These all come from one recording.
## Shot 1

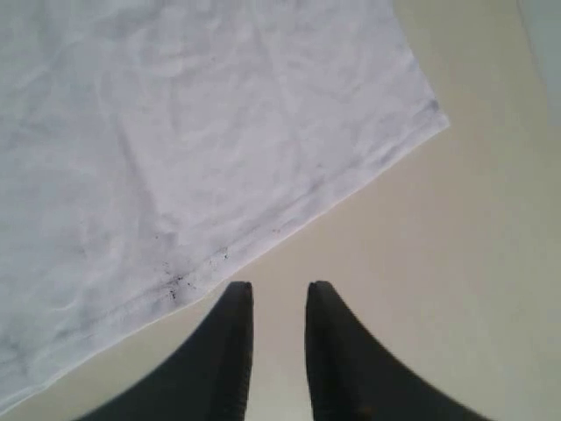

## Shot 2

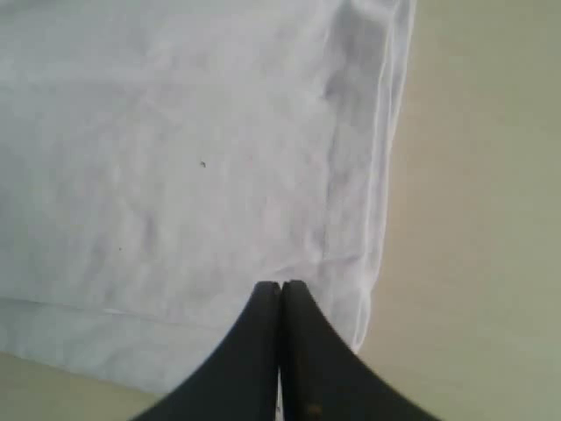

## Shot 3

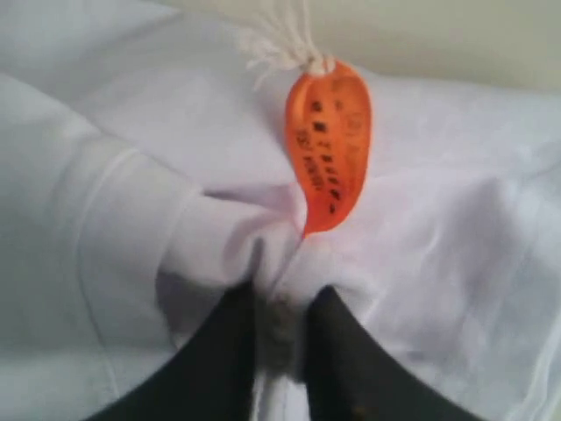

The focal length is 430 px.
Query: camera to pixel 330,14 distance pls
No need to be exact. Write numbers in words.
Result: one hundred thirty-three millimetres
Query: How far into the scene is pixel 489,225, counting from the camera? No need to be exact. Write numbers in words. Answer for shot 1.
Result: four hundred three millimetres
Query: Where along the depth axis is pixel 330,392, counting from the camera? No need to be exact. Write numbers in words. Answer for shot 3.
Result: seventy-nine millimetres
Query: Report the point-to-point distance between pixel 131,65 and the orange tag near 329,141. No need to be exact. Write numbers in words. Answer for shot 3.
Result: sixty-three millimetres
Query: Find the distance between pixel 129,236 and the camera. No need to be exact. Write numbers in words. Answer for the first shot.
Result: two hundred eighty-two millimetres
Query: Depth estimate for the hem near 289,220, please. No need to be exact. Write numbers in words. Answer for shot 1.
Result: three hundred twenty-four millimetres
